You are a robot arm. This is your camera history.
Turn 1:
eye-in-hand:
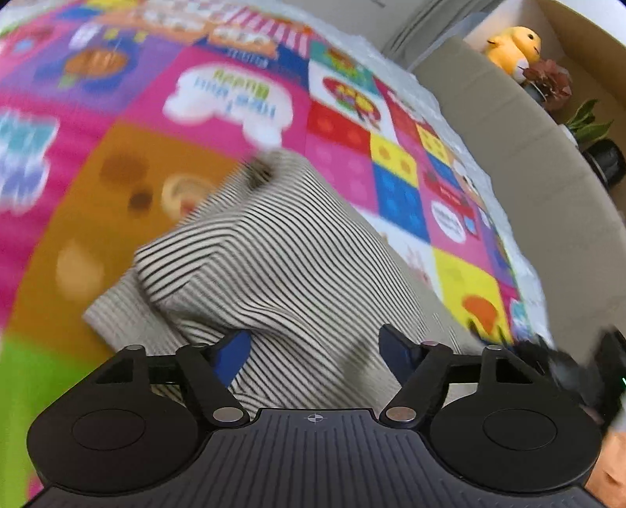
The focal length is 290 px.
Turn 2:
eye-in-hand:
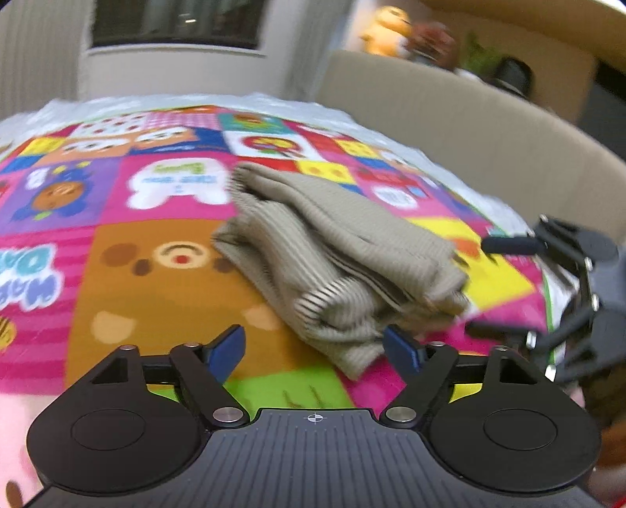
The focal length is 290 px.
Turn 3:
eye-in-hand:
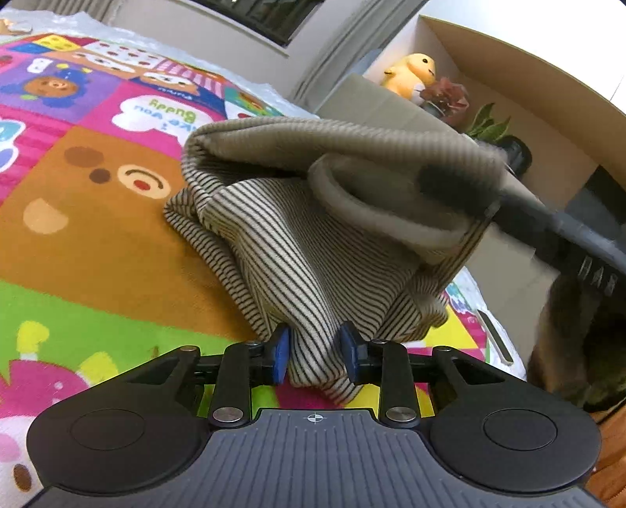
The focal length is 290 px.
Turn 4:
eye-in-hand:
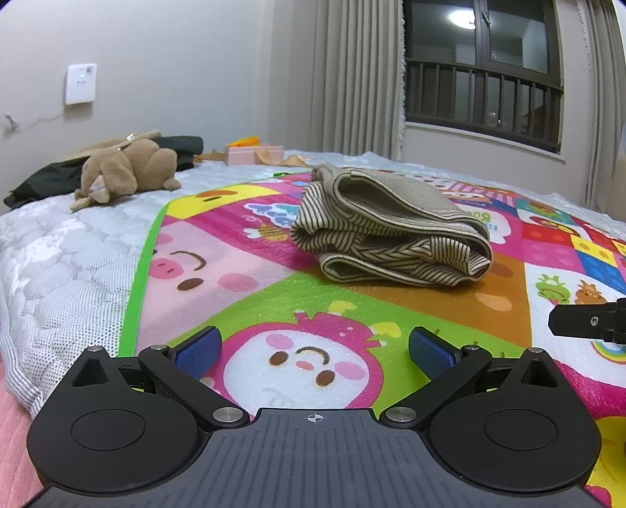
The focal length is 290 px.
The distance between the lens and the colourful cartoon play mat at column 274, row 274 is 240 millimetres.
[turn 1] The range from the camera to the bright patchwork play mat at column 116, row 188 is 172 millimetres.
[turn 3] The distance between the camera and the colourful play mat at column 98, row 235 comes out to 146 millimetres.
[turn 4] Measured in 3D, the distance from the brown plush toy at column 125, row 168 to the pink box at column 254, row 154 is 547 millimetres.
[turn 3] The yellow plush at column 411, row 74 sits 1235 millimetres from the camera.
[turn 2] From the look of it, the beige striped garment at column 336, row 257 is 182 millimetres from the camera.
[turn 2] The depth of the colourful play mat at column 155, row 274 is 227 millimetres.
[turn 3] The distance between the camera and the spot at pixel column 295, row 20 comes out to 1696 millimetres.
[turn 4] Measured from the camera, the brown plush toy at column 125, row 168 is 455 millimetres away.
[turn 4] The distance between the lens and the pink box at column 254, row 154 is 949 millimetres.
